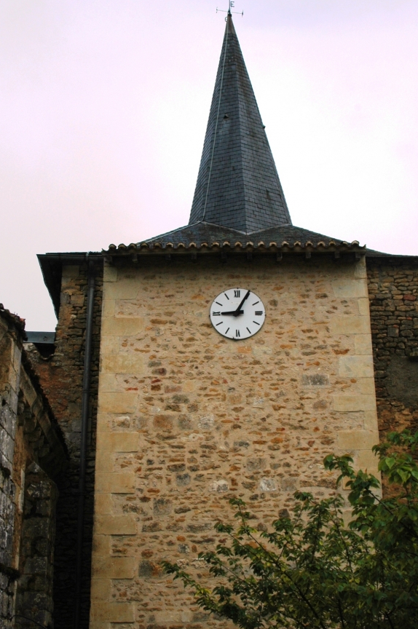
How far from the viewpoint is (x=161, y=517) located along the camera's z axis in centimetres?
1074

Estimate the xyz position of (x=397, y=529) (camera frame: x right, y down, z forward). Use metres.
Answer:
(1.39, 1.58, 6.67)

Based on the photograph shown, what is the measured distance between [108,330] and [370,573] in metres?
5.26

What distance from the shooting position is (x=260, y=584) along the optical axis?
8.77 m

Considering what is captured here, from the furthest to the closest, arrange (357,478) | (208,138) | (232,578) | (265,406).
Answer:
(208,138) > (265,406) > (232,578) > (357,478)

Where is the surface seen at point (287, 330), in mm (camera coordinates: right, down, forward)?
(1007, 211, 11697)

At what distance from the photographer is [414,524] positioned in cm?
665

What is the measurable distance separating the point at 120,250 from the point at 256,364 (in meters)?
2.31

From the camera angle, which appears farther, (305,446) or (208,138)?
(208,138)

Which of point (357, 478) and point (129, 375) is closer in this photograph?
point (357, 478)

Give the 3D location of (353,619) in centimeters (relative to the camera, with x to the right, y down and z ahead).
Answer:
(128, 271, 805)

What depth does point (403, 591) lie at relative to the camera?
287 inches

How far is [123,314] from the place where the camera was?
1182cm

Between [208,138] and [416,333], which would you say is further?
[208,138]

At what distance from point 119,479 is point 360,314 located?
3713 mm

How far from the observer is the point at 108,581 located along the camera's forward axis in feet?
34.3

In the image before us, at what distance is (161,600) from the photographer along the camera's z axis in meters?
10.4

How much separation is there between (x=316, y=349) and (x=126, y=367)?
2426mm

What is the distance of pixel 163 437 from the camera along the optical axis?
11.2m

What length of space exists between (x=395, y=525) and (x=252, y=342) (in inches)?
204

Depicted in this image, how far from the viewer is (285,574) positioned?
8619mm

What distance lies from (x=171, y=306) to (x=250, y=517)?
2979 mm

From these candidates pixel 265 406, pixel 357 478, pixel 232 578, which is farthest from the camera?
pixel 265 406
